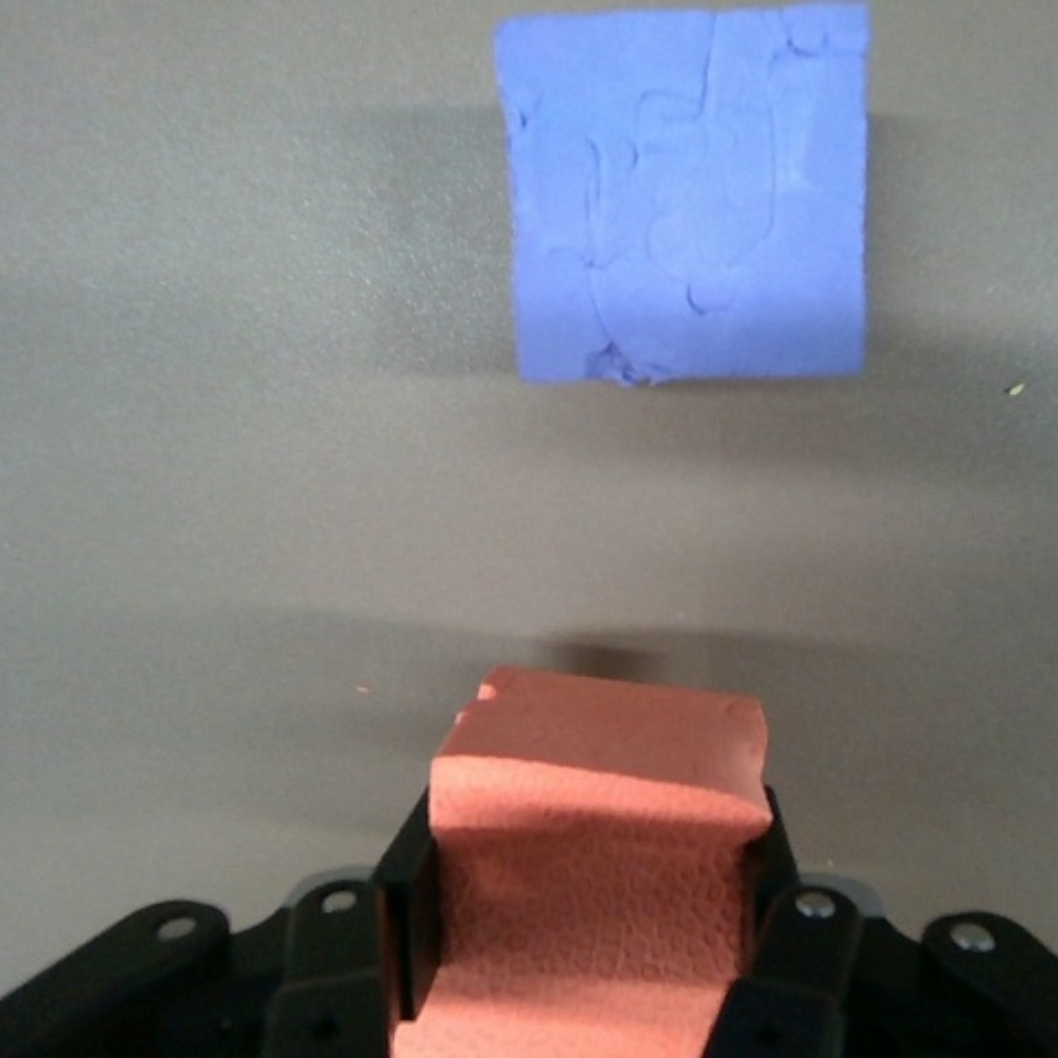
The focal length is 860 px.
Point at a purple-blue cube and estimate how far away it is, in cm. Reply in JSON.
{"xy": [686, 144], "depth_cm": 14.2}
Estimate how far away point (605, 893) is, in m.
0.141
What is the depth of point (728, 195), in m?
0.143
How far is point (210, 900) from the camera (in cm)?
24.4
